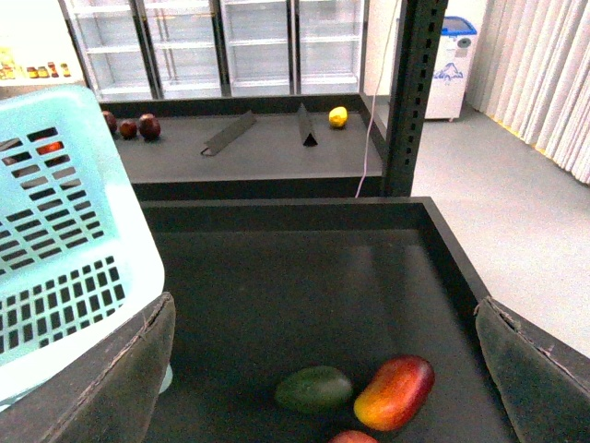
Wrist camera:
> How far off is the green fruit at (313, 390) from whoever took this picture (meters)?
I'd estimate 0.458m.
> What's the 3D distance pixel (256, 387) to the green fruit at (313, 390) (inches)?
About 3.7in.
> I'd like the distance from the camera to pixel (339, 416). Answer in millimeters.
The camera is 469mm from pixel (339, 416).
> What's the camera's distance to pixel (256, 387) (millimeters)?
About 510mm.
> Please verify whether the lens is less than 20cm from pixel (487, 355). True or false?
true
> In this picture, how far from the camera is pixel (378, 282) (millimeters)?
It's roughly 690mm from the lens.
